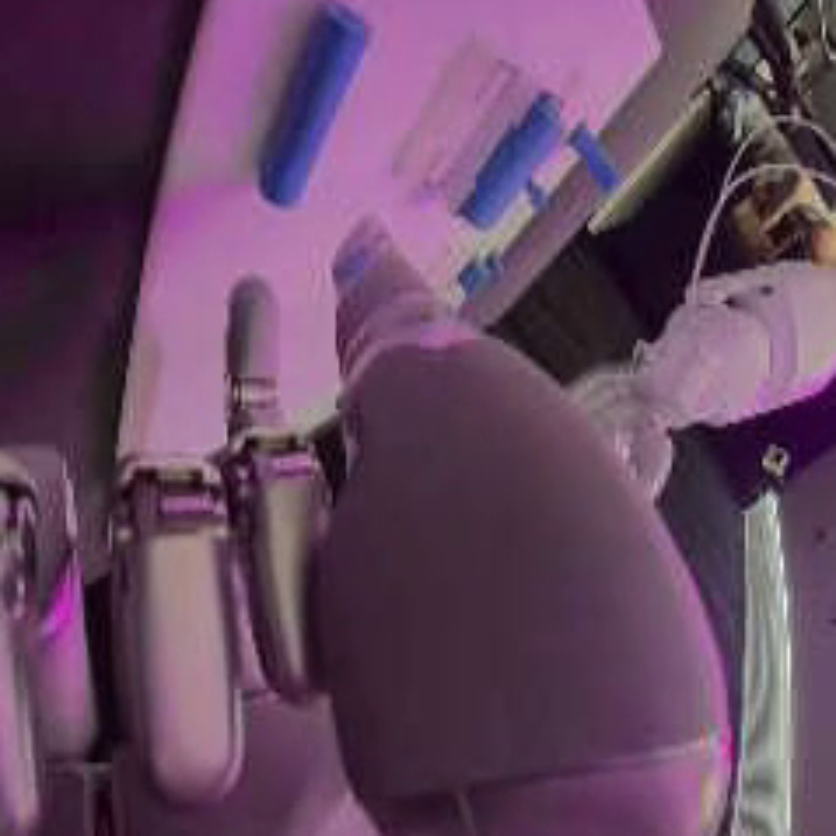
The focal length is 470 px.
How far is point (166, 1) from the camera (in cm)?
8.4
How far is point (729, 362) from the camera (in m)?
0.338
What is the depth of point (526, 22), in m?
0.165
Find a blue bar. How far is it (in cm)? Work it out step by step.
Location: (320, 99)
Endpoints: (269, 202), (349, 8)
Span in the image = √((349 - 269)² + (202 - 8)²) = 210 px
Actual span ≈ 4.9 cm
Depth = focal length · actual span / span in the image = 470 · 4.9 / 210 = 11.0 cm
